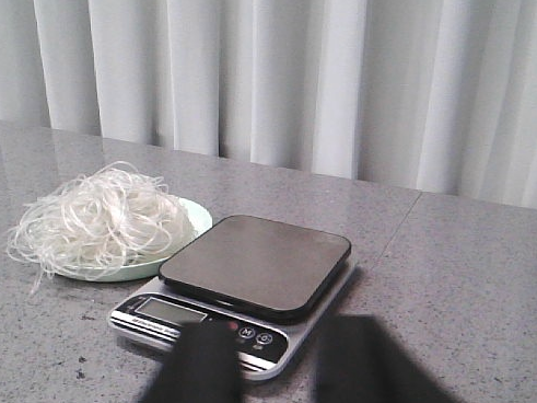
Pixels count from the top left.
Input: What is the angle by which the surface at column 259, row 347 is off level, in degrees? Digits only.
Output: 3
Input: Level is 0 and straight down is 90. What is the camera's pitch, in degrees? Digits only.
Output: 22
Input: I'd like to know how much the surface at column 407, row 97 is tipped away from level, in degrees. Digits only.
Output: 90
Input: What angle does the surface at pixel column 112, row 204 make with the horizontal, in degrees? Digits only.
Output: 27
